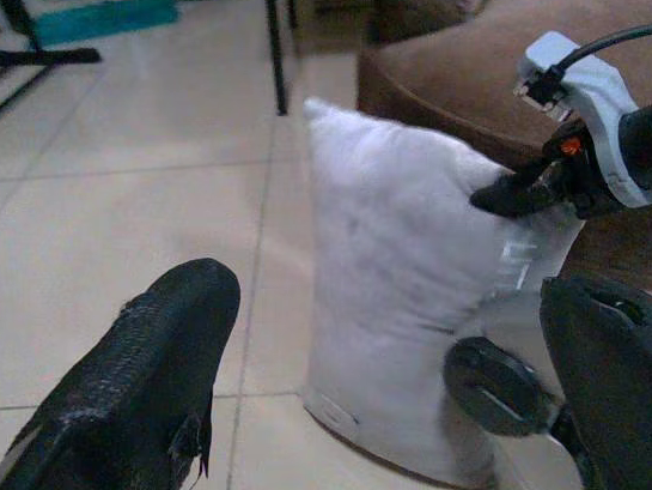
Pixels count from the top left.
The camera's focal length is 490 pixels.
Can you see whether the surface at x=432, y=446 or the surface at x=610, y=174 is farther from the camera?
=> the surface at x=432, y=446
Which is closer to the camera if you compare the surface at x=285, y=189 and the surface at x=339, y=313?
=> the surface at x=339, y=313
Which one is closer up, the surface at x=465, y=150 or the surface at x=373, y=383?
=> the surface at x=465, y=150
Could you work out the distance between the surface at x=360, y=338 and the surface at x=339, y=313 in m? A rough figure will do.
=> 0.04 meters
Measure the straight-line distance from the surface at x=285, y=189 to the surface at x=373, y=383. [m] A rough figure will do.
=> 0.55 meters
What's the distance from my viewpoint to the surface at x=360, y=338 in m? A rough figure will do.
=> 0.51 meters
